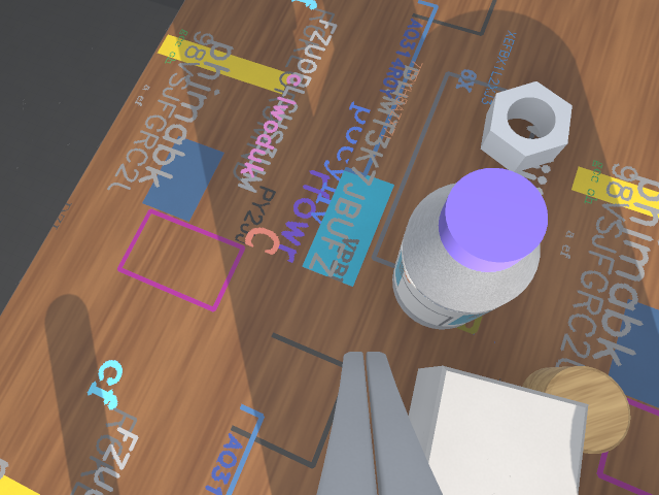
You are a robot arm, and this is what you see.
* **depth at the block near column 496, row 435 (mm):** 148
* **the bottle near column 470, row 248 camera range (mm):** 135
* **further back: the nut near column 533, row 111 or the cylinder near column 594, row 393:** nut
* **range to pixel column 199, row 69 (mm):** 282
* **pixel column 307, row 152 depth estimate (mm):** 262
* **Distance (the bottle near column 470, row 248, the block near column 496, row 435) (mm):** 64
